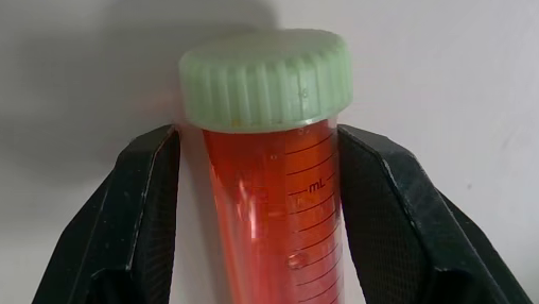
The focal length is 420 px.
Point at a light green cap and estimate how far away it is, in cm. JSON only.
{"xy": [282, 80], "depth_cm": 8.0}
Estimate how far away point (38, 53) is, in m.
0.09
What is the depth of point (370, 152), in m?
0.08
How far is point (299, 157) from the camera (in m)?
0.09
